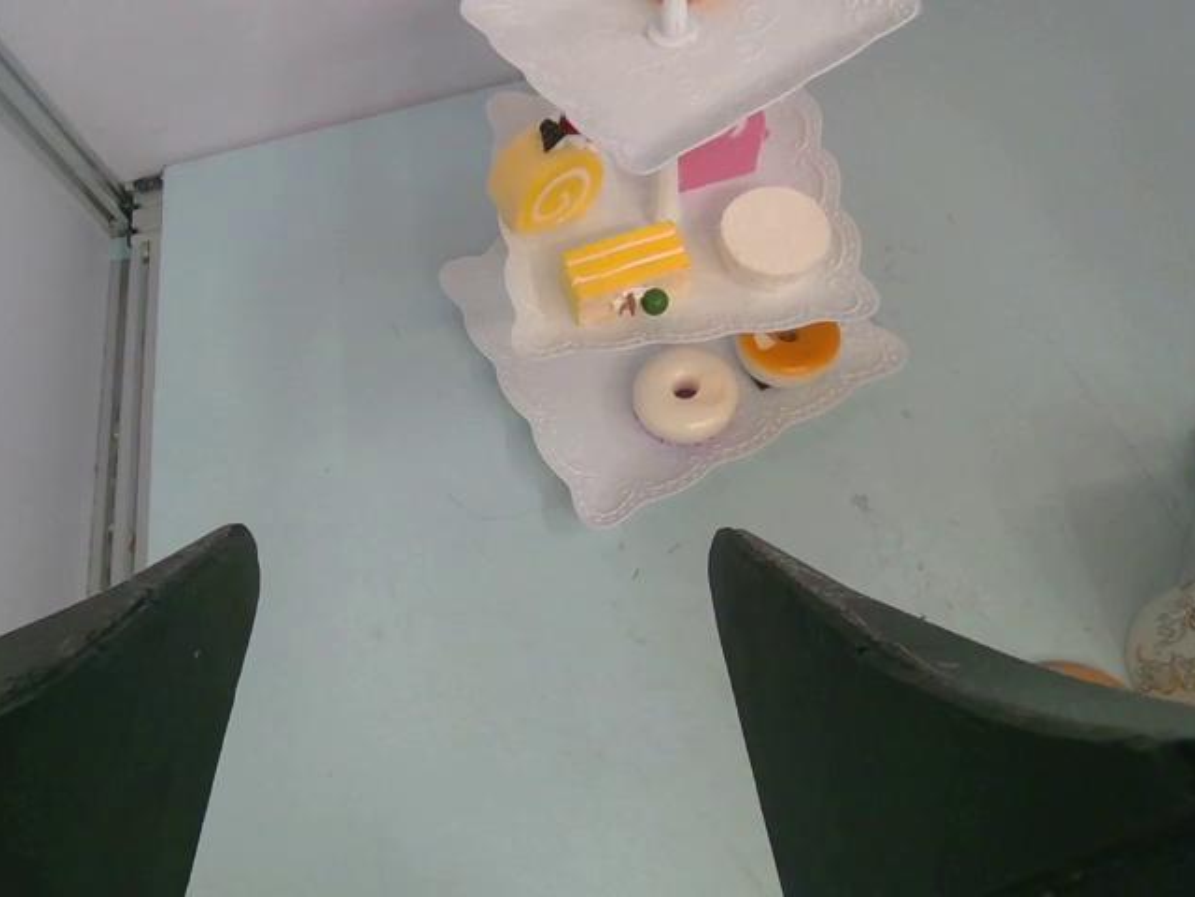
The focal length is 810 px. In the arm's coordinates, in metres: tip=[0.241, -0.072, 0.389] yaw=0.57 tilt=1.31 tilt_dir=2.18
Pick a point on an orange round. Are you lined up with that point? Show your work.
Orange round: pixel (803, 350)
Where the gripper would land, going straight down: (591, 732)
Offset right in the image ≈ 0.155 m
Offset up in the image ≈ 0.231 m
Image right, in the arm's axes = (cos(yaw), sin(yaw)) = (cos(0.57), sin(0.57)) = (0.842, 0.540)
Image up, in the arm's axes = (-sin(yaw), cos(yaw)) = (-0.540, 0.842)
Move = offset right × image right + offset up × image up = 0.155 × (0.842, 0.540) + 0.231 × (-0.540, 0.842) = (0.006, 0.278) m
Goal = tip + move = (0.241, -0.072) + (0.006, 0.278) = (0.247, 0.206) m
Length of the move = √(0.006² + 0.278²) = 0.278 m
Lined up (within 0.02 m)? 0.278 ≥ 0.02, so no
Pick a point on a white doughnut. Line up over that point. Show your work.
White doughnut: pixel (688, 387)
Where the gripper would land, going straight down: (591, 732)
Offset right in the image ≈ 0.079 m
Offset up in the image ≈ 0.214 m
Image right, in the arm's axes = (cos(yaw), sin(yaw)) = (cos(0.57), sin(0.57)) = (0.842, 0.540)
Image up, in the arm's axes = (-sin(yaw), cos(yaw)) = (-0.540, 0.842)
Move = offset right × image right + offset up × image up = 0.079 × (0.842, 0.540) + 0.214 × (-0.540, 0.842) = (-0.049, 0.223) m
Goal = tip + move = (0.241, -0.072) + (-0.049, 0.223) = (0.192, 0.151) m
Length of the move = √((-0.049)² + 0.223²) = 0.228 m
Lined up already (within 0.02 m)? 0.228 ≥ 0.02, so no
